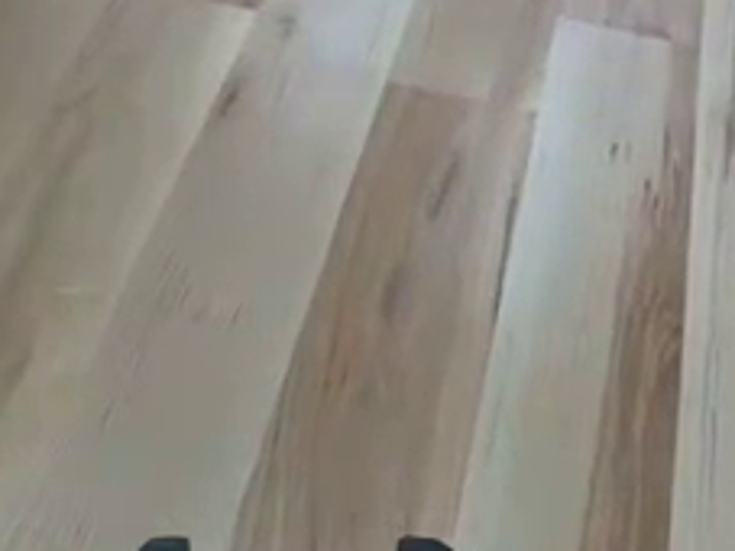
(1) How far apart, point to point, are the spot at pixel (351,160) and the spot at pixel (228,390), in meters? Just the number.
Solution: 0.085
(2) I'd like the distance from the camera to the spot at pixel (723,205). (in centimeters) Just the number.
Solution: 30.0
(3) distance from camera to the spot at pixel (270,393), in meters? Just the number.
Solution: 0.236
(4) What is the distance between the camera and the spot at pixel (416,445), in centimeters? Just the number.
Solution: 23.2
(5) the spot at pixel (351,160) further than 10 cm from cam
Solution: Yes
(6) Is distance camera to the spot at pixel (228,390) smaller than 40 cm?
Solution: Yes
